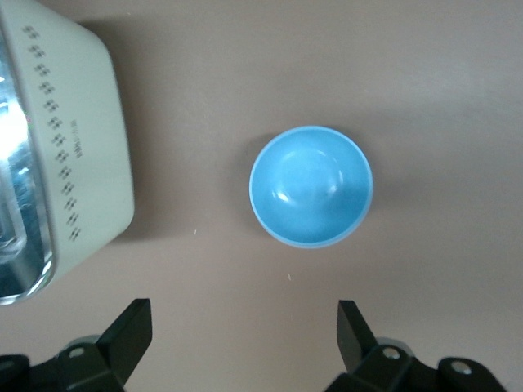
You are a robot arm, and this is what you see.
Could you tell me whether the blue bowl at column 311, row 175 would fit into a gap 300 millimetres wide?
Yes.
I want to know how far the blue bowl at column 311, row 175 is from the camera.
About 380 millimetres.
